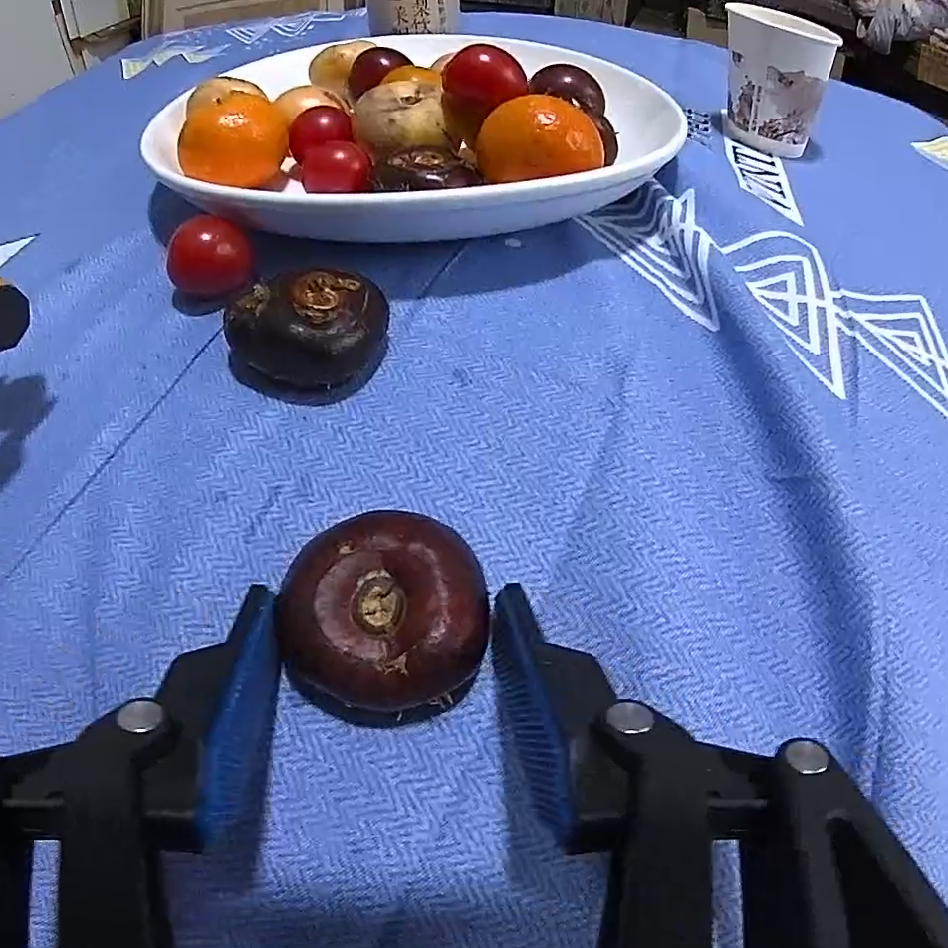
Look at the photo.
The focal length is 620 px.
Measured across, the dark brown chestnut-like fruit at (381, 613) comes to 4.1 cm.
Of the dark brown chestnut-like fruit at (381, 613) and the white plate, the one with the larger depth is the white plate.
The paper cup appears at a camera distance of 23.3 cm.
